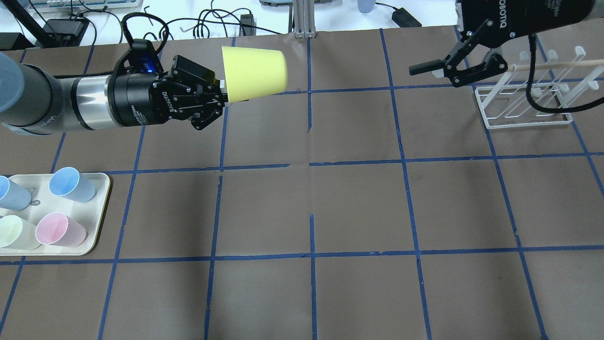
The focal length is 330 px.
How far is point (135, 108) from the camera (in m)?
0.45
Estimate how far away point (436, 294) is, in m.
0.74
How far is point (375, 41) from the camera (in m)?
1.04
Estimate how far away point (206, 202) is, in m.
0.86
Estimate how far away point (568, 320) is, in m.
0.70
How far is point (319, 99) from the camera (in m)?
0.97
